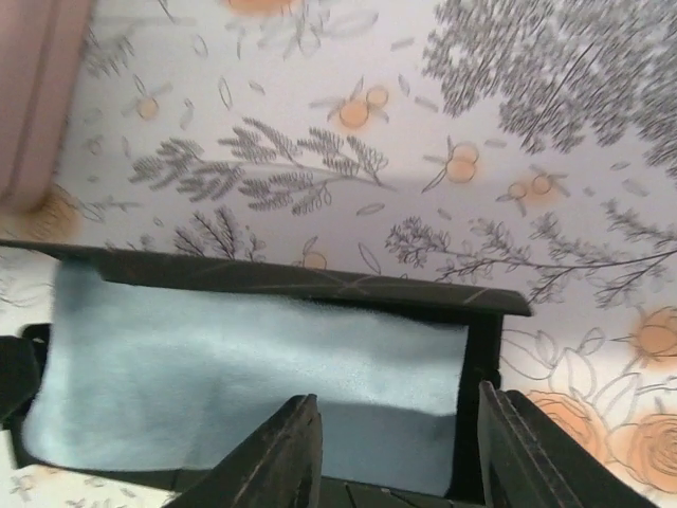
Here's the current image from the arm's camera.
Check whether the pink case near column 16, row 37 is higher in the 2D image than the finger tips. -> yes
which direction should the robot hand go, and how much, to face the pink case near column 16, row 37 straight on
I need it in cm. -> left: 15 and up: 7
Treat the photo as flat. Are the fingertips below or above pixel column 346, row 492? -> above
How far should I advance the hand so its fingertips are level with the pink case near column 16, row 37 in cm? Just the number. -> 11
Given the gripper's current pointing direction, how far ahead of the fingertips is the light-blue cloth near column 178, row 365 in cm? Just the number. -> 5
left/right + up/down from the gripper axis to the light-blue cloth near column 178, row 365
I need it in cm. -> left: 8 and down: 3
